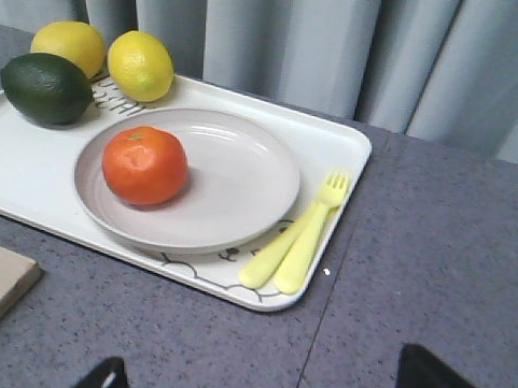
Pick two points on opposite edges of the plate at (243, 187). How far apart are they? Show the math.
Physical size ~ 20.0 cm
Edge pixels: (74, 181), (299, 181)
Apparent size = 299 - 74 = 225 px
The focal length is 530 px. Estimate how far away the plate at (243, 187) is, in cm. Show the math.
Distance = focal length * physical size / apparent size = 530 * 20.0 / 225 = 47.1 cm
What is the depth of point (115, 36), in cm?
64.9
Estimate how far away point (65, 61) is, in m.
0.532
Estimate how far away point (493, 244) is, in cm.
47.7
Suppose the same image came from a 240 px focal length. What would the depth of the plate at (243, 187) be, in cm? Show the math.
Distance = focal length * physical size / apparent size = 240 * 20.0 / 225 = 21.3 cm
